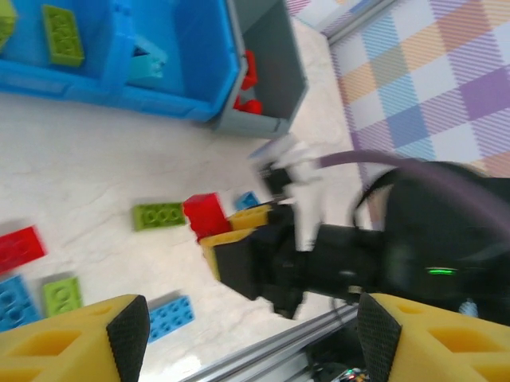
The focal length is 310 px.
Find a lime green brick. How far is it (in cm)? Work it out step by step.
Location: (62, 35)
Edge pixels: (46, 38), (78, 32)
Size in the image = √((78 − 46)² + (38 − 32)²) = 33 px
Actual size ≈ 3.6 cm
Distance from the camera = focal length × actual size / size in the image = 310 × 3.6 / 33 = 33.8 cm
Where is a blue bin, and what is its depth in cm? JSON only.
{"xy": [192, 31], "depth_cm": 47.6}
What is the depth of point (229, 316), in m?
0.442
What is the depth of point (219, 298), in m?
0.439
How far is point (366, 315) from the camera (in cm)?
8.7
